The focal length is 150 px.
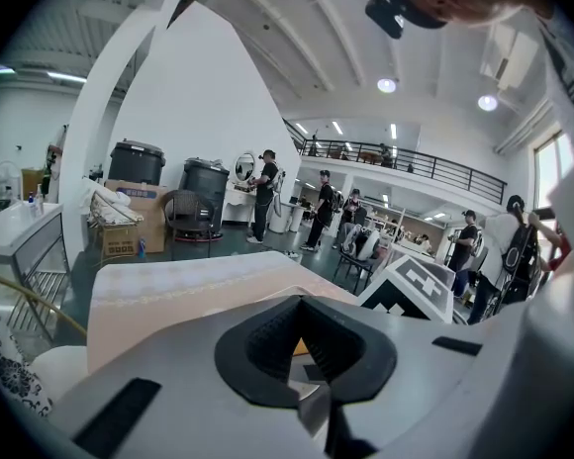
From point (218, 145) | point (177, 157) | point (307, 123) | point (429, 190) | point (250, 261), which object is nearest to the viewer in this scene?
point (250, 261)

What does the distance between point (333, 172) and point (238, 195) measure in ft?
12.986

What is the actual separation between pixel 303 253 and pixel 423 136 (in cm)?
587.8

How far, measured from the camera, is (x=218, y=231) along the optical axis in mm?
2060

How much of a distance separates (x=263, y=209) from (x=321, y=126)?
702.7 cm

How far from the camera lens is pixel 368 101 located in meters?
4.155

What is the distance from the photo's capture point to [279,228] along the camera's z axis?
11.282 ft

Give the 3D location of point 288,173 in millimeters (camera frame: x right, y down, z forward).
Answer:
(30, -1438, 3685)

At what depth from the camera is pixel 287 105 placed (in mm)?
6191

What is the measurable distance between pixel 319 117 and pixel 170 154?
6.275 meters

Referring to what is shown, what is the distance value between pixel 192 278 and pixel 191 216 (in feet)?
4.889

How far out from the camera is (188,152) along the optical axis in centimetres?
186.7

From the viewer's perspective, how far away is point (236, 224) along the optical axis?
3.029m

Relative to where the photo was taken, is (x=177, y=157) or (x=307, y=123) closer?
(x=177, y=157)

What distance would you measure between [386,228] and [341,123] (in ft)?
17.486

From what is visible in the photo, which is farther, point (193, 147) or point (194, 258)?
point (193, 147)

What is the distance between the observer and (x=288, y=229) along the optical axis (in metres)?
3.913

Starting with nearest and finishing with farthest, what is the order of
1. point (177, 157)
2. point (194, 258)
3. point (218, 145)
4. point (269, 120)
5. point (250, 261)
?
point (250, 261)
point (194, 258)
point (177, 157)
point (218, 145)
point (269, 120)

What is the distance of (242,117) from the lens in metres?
2.234

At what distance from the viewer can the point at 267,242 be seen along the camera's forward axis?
2.630 metres

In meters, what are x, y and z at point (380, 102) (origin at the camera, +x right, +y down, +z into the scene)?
(3.455, -4.788, 3.924)

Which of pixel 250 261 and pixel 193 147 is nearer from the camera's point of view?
pixel 250 261

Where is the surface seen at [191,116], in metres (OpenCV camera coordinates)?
(-1.414, -1.628, 1.653)
